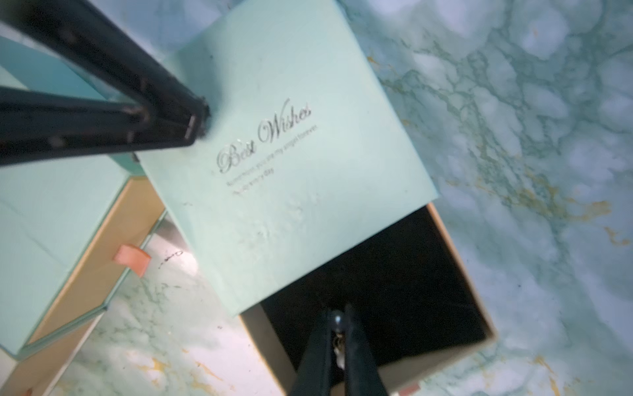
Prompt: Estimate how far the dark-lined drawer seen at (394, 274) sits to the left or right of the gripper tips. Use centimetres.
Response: right 2.6 centimetres

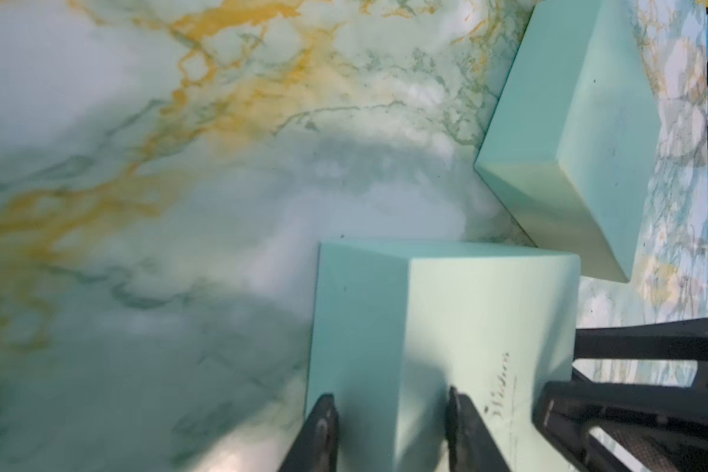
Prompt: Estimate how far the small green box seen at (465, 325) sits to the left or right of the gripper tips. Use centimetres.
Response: right 2.2 centimetres

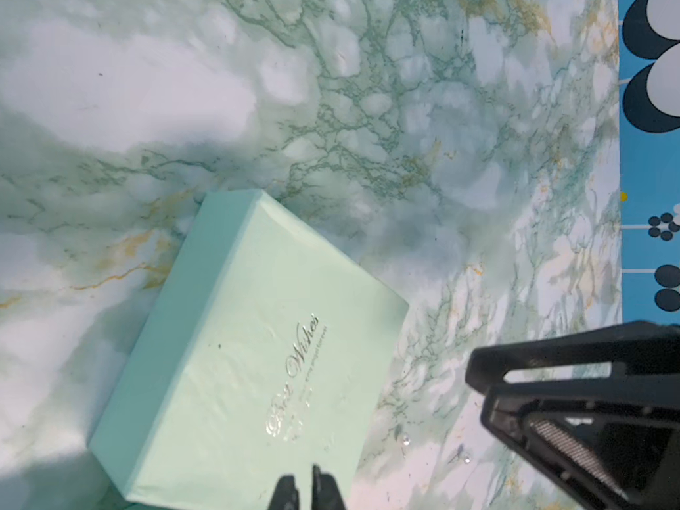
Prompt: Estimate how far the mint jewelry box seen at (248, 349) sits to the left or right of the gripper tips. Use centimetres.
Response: left 1.4 centimetres

